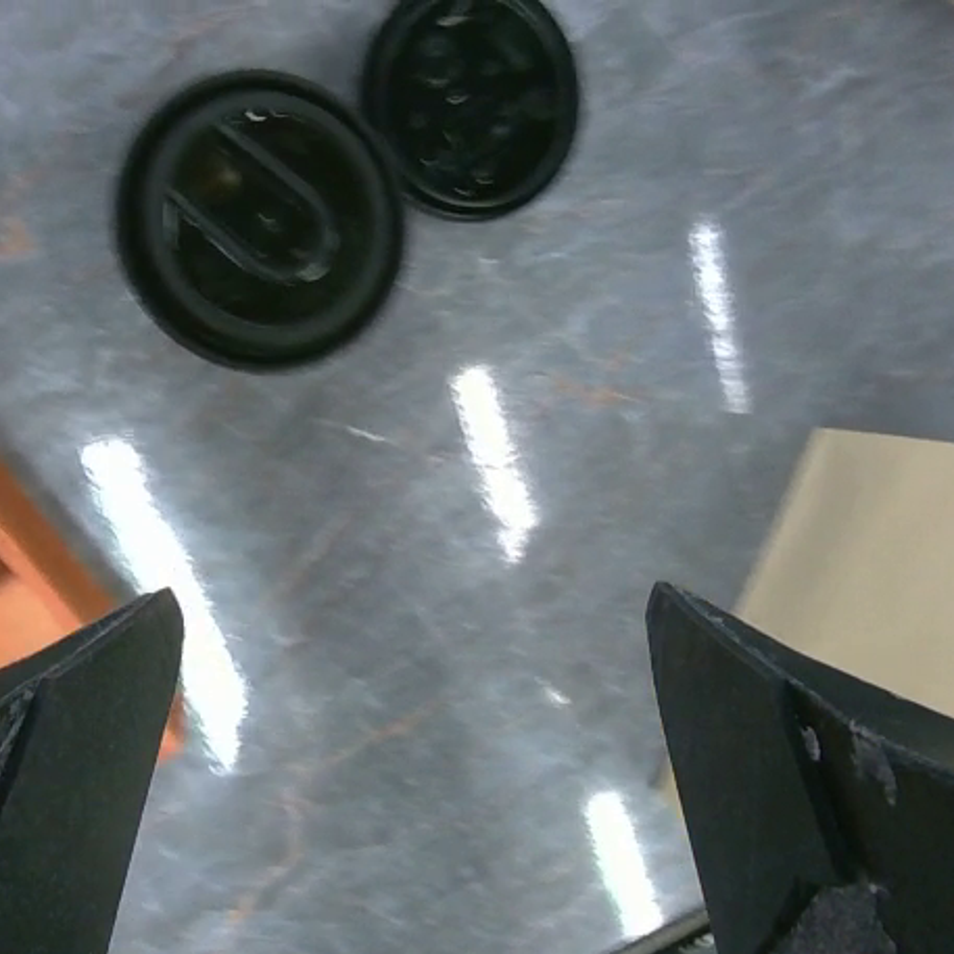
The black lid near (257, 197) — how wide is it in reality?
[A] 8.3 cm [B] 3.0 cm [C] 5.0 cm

A

